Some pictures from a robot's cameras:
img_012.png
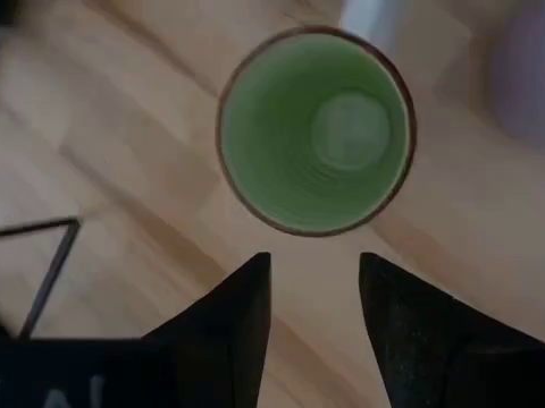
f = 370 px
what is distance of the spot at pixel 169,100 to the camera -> Measured from the camera, the spot at pixel 169,100 is 12.0 inches away.
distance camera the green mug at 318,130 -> Looking through the camera, the green mug at 318,130 is about 10.0 inches away.
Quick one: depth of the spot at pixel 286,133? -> In camera coordinates, the spot at pixel 286,133 has a depth of 8.8 inches.
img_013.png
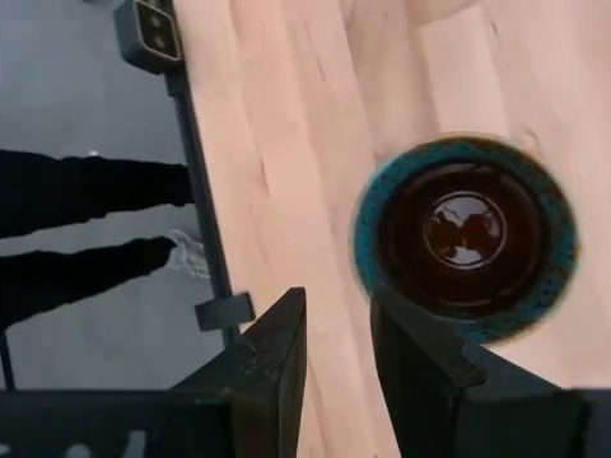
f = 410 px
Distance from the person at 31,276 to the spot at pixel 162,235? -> The spot at pixel 162,235 and the person at 31,276 sit about 19.6 inches from each other.
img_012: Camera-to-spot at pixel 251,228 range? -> The spot at pixel 251,228 sits 11.7 inches from the camera.
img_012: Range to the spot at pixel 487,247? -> Seen from the camera, the spot at pixel 487,247 lies at a depth of 9.2 inches.
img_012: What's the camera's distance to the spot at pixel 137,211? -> From the look of it, the spot at pixel 137,211 is 13.4 inches from the camera.
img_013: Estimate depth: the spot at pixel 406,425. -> The estimated depth of the spot at pixel 406,425 from the camera is 3.2 inches.
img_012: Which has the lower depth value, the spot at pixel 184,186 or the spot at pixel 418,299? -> Between the spot at pixel 184,186 and the spot at pixel 418,299, the one more in the foreground is the spot at pixel 418,299.
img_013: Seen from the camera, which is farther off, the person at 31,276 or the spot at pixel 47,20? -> Seen from the camera, of the person at 31,276 and the spot at pixel 47,20 the further one is the spot at pixel 47,20.
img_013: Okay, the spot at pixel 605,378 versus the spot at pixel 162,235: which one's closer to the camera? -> When the spot at pixel 605,378 and the spot at pixel 162,235 are compared by distance to the camera, the closer is the spot at pixel 605,378.
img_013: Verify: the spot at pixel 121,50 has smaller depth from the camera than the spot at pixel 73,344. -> Yep.
